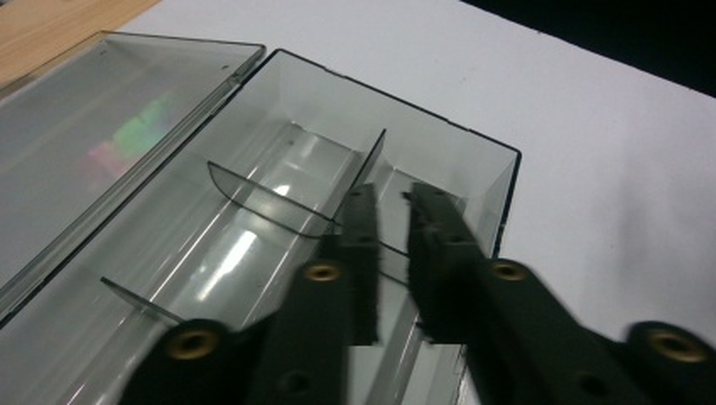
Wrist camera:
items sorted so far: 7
Order the surface at (710, 245) and the surface at (183, 252) by distance to the camera: which is closest?
the surface at (183, 252)
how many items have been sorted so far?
7 items
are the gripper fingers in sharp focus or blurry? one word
blurry
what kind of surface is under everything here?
it's a plain white or light grey surface, with a bit of wood showing in the corner.
Check whether the distance from the camera to the thin divider at pixel (279, 203) is below 200 mm. Return a boolean.
true
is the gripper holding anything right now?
no, it doesn't look like there's anything held between the fingers.
